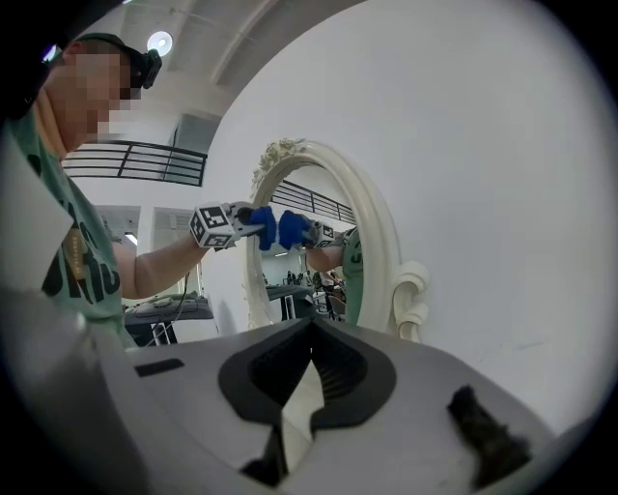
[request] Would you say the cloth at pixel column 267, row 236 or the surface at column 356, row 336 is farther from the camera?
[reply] The cloth at pixel column 267, row 236
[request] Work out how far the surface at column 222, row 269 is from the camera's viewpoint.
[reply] 912mm
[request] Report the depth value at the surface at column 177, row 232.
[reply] 2632mm
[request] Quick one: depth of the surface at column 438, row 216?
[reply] 176mm
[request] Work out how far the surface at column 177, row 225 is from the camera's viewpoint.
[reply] 2362mm
